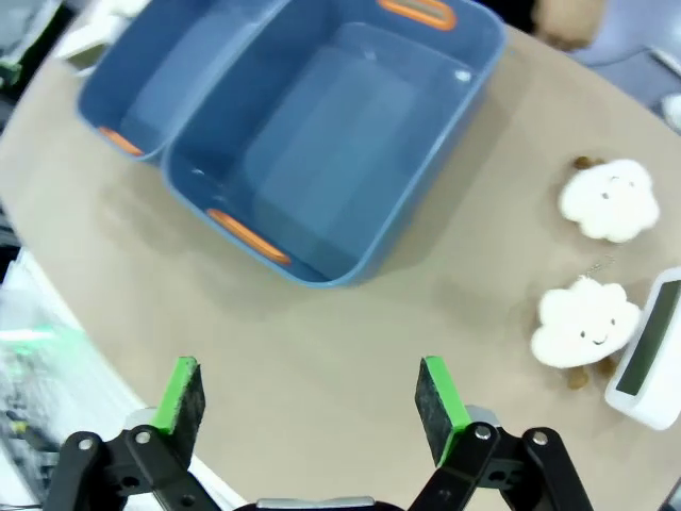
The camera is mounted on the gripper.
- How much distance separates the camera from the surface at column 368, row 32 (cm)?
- 37.5cm
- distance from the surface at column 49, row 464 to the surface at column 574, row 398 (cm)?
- 90.8cm
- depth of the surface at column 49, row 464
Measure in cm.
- 55.4cm
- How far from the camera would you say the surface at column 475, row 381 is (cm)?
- 31.6cm
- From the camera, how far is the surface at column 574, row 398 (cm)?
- 29.0cm
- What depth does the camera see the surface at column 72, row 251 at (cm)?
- 44.2cm
